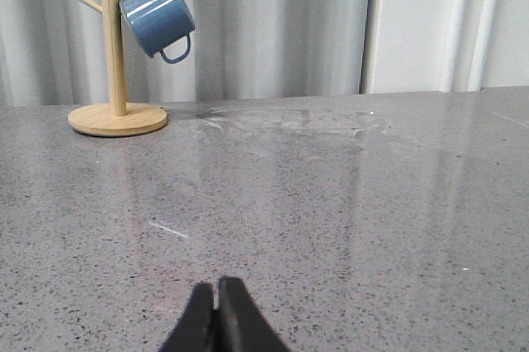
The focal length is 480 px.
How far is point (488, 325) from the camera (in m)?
0.258
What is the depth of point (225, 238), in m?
0.349
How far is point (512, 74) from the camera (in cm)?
78.4
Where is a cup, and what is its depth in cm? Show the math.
Pixel: (156, 15)
Opposite edges: (136, 38), (190, 12)
Span in pixels = √((190 - 136)² + (38 - 12)²) = 60 px
True span ≈ 6.9 cm
Distance = focal length · true span / span in pixels = 480 · 6.9 / 60 = 55.2 cm
